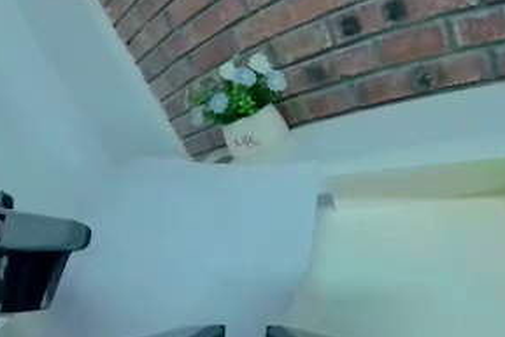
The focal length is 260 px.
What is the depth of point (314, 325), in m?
0.176
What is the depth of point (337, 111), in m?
0.482
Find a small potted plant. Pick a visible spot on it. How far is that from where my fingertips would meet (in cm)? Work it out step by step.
Where the fingertips would meet: pixel (233, 323), depth ≈ 10.7 cm
Small potted plant: pixel (239, 104), depth ≈ 44.1 cm
Forward = object depth - fingertip depth = 44.1 - 10.7 = 33.4 cm
Right of the fingertips ≈ -1.1 cm
Down from the fingertips ≈ -21.6 cm
Straight-line distance = √(forward² + right² + down²) = √(33.4² + (-1.1)² + (-21.6)²) = 39.8 cm
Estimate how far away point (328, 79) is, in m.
0.452
